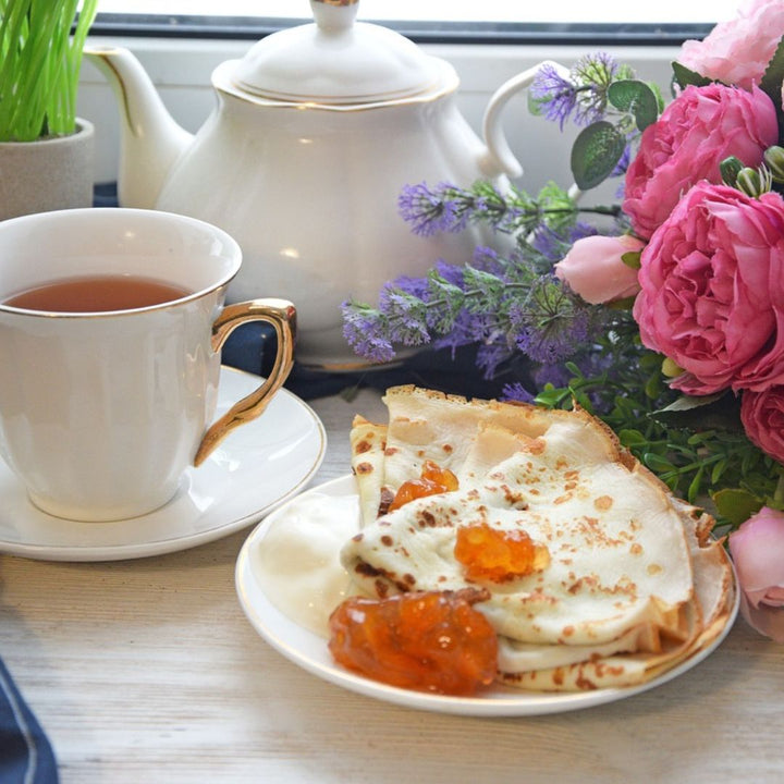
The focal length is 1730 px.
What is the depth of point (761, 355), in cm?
60.6
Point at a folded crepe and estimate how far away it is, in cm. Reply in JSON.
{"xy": [570, 511], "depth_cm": 60.0}
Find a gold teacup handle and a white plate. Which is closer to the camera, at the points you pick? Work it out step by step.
Gold teacup handle: pixel (279, 370), depth: about 66.8 cm
White plate: pixel (340, 676), depth: about 54.4 cm
Depths: 54.4 < 66.8
Closer to the camera: white plate
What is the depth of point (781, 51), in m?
0.635
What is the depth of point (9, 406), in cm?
62.3
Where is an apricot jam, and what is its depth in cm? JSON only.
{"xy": [418, 640], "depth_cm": 54.7}
